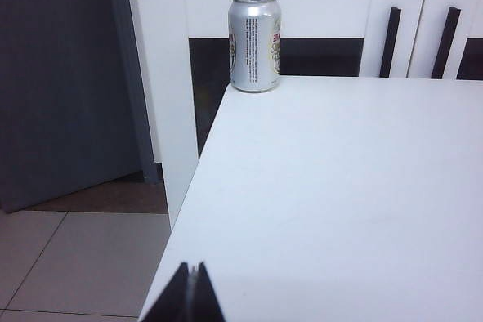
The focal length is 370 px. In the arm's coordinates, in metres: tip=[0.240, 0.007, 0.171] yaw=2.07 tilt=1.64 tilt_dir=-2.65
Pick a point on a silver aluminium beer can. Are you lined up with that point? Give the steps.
Silver aluminium beer can: at (255, 13)
Where the gripper would land, going straight down: below the image
Gap right in the image ≈ 0.038 m
Gap up in the image ≈ 0.377 m
Image right, in the arm's axes = (cos(yaw), sin(yaw)) = (cos(2.07), sin(2.07)) = (-0.479, 0.878)
Image up, in the arm's axes = (-sin(yaw), cos(yaw)) = (-0.878, -0.479)
Move = gap right × image right + gap up × image up = 0.038 × (-0.479, 0.878) + 0.377 × (-0.878, -0.479) = (-0.349, -0.147) m
Goal = tip + move = (0.240, 0.007) + (-0.349, -0.147) = (-0.109, -0.140) m
Length of the move = √((-0.349)² + (-0.147)²) = 0.379 m
Lined up (within 0.02 m)? 0.379 ≥ 0.02, so no
